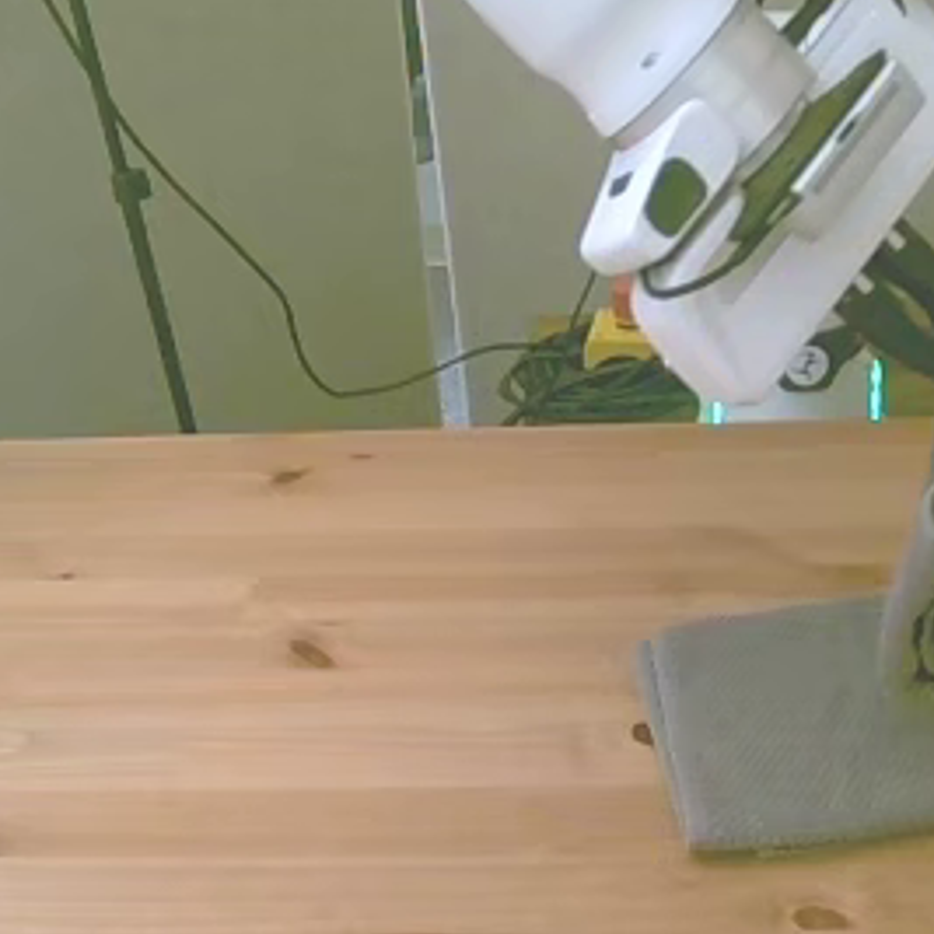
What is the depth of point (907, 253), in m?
0.66
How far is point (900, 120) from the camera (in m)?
0.64
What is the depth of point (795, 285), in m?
0.63
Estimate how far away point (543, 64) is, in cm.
59.6
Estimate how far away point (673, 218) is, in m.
0.59
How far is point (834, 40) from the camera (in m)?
0.63
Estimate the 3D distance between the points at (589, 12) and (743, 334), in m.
0.15
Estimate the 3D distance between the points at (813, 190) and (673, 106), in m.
0.08
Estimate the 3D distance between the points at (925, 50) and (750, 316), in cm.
15.2
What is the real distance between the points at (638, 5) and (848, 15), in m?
0.12
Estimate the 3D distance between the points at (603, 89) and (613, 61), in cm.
1.4
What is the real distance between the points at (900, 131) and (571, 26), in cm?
16.7
